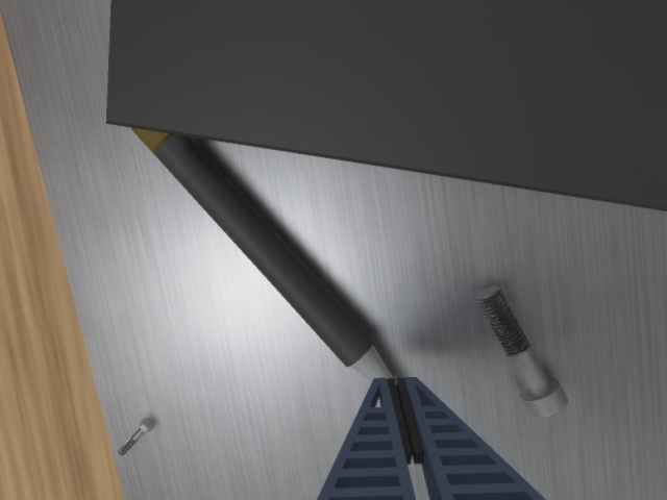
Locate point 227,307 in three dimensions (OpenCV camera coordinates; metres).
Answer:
(-0.037, 0.020, 0.179)

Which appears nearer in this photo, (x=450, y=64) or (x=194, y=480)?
(x=450, y=64)

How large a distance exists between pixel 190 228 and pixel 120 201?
2.7 centimetres

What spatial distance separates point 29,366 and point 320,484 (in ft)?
0.41

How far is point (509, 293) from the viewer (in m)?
0.16

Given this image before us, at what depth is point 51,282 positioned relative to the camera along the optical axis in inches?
7.59

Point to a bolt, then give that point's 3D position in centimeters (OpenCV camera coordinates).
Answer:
(136, 436), at (-7.5, 7.1, 19.3)

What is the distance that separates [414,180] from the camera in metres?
0.16

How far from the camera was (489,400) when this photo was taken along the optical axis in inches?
6.55

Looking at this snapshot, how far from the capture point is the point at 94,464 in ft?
0.68

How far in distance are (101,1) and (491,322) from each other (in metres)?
0.16

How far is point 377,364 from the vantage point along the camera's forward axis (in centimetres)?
16.2

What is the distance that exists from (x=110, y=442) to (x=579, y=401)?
17.2 centimetres

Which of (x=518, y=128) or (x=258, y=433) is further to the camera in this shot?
(x=258, y=433)

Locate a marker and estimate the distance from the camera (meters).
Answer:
(267,251), 0.159 meters

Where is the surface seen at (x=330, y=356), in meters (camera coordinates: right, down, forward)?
(-0.001, 0.037, 0.175)

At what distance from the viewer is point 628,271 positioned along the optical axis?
0.15m

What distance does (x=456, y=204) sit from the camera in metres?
0.16
